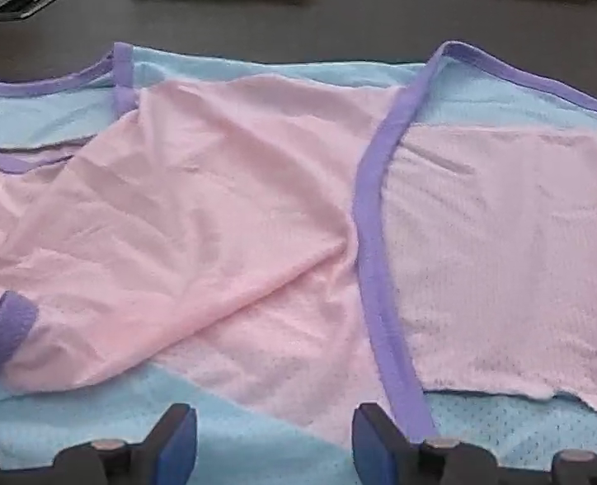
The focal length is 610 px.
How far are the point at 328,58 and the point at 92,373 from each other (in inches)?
9.97

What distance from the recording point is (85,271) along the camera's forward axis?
22.8cm

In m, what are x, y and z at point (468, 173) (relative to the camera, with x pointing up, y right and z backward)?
(0.031, 0.077, -0.269)

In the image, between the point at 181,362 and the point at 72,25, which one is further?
the point at 72,25

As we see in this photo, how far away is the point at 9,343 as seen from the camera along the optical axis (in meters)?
0.197

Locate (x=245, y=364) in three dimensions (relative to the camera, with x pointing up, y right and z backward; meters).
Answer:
(-0.039, -0.017, -0.196)

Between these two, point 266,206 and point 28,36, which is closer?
point 266,206

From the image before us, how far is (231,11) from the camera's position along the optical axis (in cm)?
45.1

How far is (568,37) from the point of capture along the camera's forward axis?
39.6 cm

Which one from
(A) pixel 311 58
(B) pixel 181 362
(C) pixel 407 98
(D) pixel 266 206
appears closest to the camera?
(B) pixel 181 362

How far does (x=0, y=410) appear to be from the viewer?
0.185 m

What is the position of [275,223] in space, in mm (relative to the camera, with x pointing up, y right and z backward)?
(7, -9, -248)

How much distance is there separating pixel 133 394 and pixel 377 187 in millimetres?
136

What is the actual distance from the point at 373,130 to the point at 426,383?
0.476 ft

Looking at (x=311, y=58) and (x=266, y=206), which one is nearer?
(x=266, y=206)

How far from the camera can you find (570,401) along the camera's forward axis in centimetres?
17.7

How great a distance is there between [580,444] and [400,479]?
0.103 meters

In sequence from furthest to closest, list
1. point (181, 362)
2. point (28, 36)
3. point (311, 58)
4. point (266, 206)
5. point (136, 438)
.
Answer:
point (28, 36) → point (311, 58) → point (266, 206) → point (181, 362) → point (136, 438)

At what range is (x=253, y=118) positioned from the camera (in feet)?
0.989

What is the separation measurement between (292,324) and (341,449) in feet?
0.168

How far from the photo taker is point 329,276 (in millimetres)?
226

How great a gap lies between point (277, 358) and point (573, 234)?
5.21 inches

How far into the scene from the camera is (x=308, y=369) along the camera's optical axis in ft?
0.633
